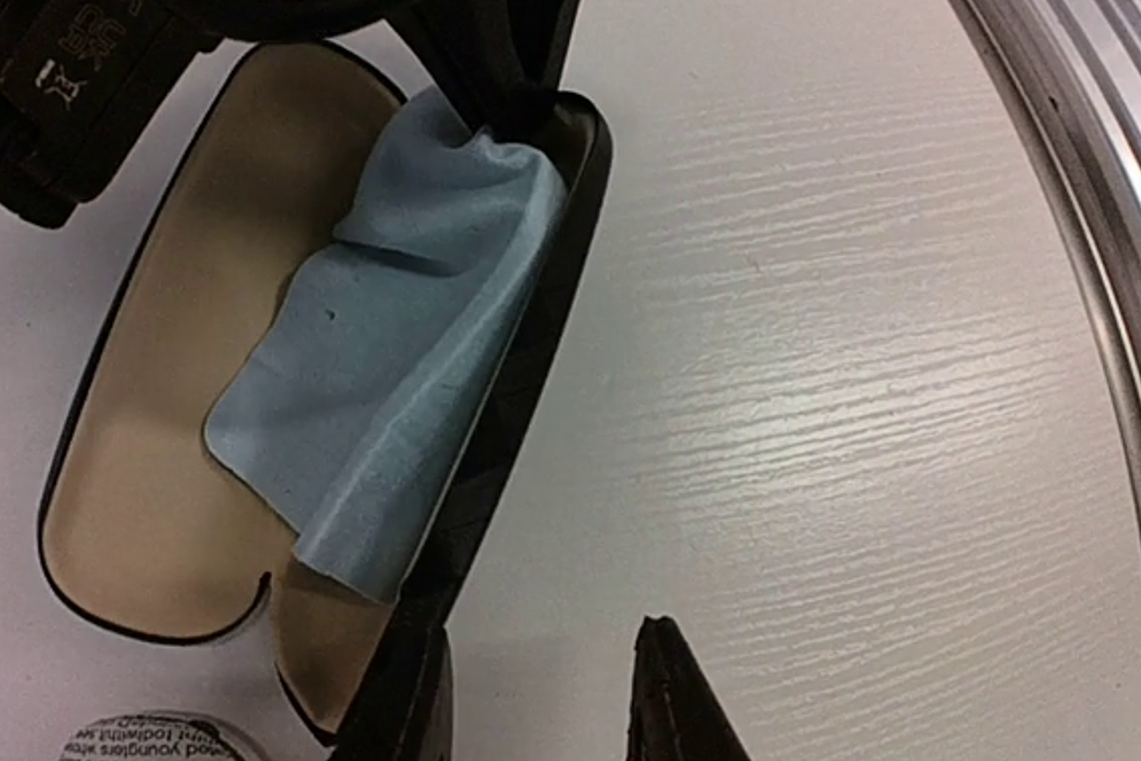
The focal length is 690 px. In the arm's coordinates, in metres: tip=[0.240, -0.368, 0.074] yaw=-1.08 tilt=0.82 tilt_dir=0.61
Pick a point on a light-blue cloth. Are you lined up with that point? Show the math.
Light-blue cloth: at (304, 409)
Where the gripper would land if lowered vertically: (554, 626)
Gap right in the image ≈ -0.060 m
Gap up in the image ≈ 0.051 m
Image right, in the arm's axes = (cos(yaw), sin(yaw)) = (cos(-1.08), sin(-1.08)) = (0.471, -0.882)
Image up, in the arm's axes = (-sin(yaw), cos(yaw)) = (0.882, 0.471)
Move = gap right * image right + gap up * image up = -0.060 * (0.471, -0.882) + 0.051 * (0.882, 0.471) = (0.017, 0.077) m
Target = tip + move = (0.240, -0.368) + (0.017, 0.077) = (0.257, -0.291) m
Distance to move = sqrt(0.017^2 + 0.077^2) = 0.079 m
Lined up (within 0.02 m)? 0.079 >= 0.02, so no
